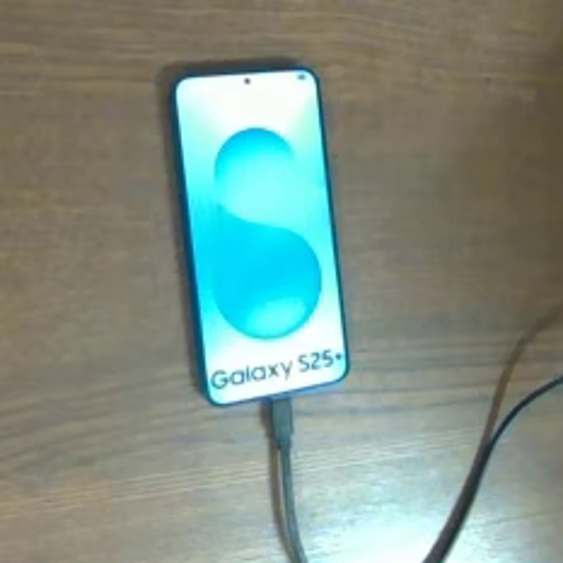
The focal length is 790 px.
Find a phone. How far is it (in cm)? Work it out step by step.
Position in the image: (247, 112)
Endpoints: (243, 72), (277, 394)
Size in the image = √((277 − 243)² + (394 − 72)²) = 324 px
True size ≈ 15.7 cm
Distance from the camera = focal length × true size / size in the image = 790 × 15.7 / 324 = 38.3 cm
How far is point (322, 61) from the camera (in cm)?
40.7
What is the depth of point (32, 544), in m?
0.348
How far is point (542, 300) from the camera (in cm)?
45.1
